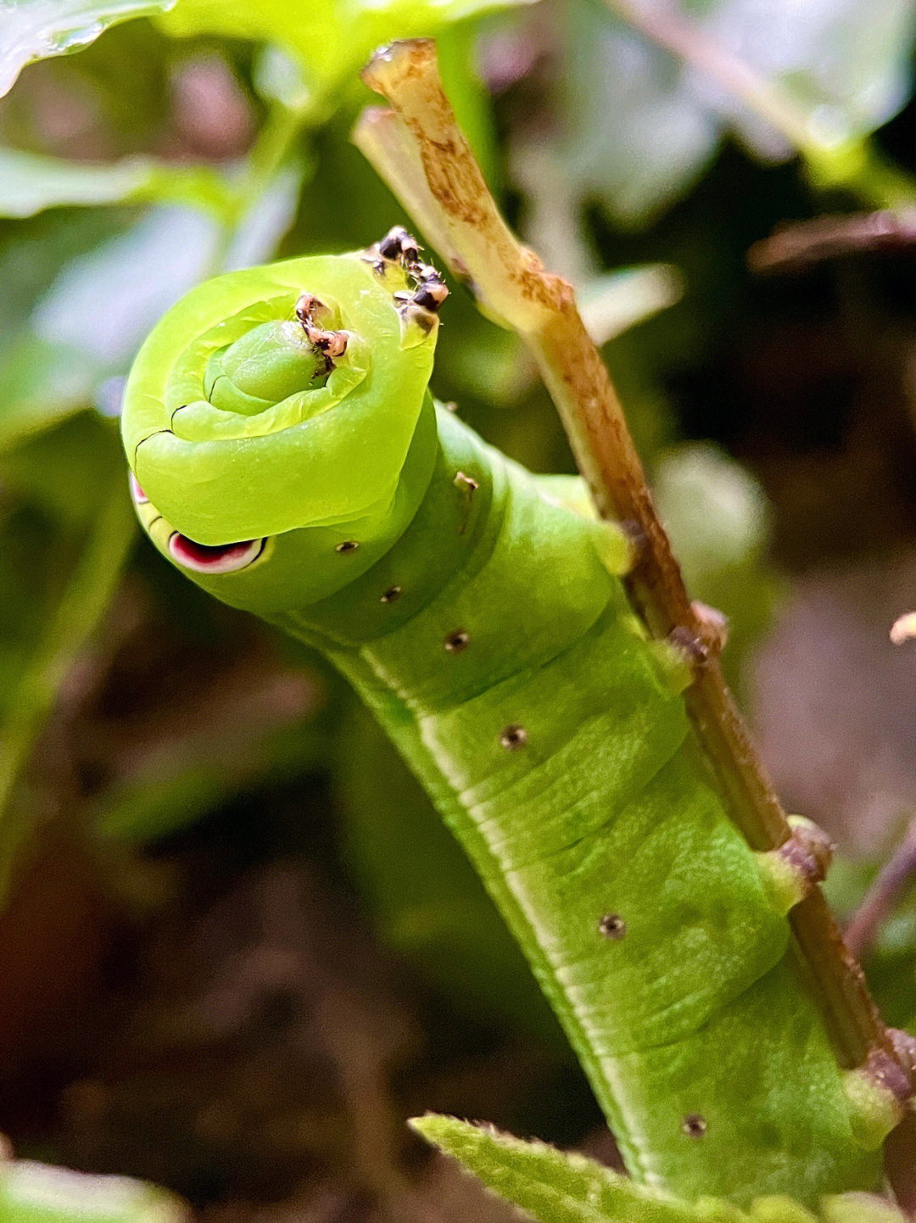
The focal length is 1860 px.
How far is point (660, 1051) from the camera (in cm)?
10.2
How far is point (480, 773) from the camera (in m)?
0.10
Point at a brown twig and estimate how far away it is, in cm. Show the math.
Position in the image: (603, 458)
Opposite edges: (390, 47), (889, 1052)
Span in the image = √((889 - 390)² + (1052 - 47)²) = 1122 px
Actual span ≈ 5.3 cm
Depth = focal length × actual span / span in the image = 1860 × 5.3 / 1122 = 8.8 cm
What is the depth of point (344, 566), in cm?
9.1
